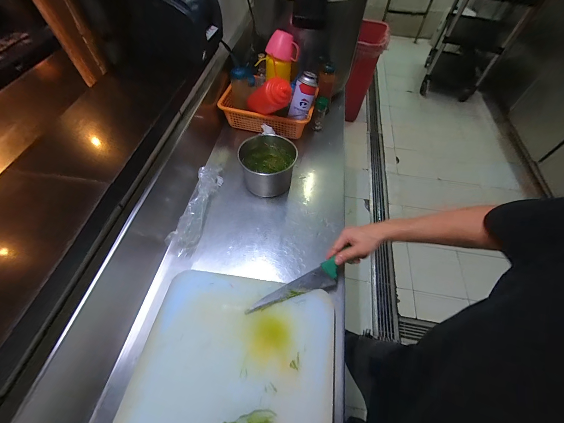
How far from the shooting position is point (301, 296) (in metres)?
0.511

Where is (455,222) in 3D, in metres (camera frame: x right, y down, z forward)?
(0.311, 0.020, 0.446)

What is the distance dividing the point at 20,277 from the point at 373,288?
1.416 metres

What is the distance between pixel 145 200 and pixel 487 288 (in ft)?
5.178

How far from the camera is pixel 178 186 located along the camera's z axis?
2.186 ft

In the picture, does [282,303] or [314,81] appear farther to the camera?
[314,81]

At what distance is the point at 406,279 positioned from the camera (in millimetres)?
1372

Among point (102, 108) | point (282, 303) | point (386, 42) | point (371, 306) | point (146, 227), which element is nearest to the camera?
point (282, 303)

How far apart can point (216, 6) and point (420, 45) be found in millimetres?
2349

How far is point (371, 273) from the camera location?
1.404 metres

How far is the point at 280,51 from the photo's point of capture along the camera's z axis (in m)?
0.757

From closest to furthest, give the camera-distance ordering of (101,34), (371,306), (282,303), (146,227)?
(282,303), (146,227), (101,34), (371,306)

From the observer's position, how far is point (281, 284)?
0.521 m

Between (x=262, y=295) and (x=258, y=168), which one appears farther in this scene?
(x=258, y=168)

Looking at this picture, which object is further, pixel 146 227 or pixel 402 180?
pixel 402 180

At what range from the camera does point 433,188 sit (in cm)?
178.3

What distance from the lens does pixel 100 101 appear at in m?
0.821

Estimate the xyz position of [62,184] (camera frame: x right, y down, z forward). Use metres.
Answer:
(-0.614, -0.076, 0.692)

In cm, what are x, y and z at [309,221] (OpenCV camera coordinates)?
(7.1, 2.7, 65.8)

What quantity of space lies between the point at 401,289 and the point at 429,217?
1.054m

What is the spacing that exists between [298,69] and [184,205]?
521 millimetres

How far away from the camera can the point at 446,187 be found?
1771 millimetres

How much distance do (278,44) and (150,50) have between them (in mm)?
353
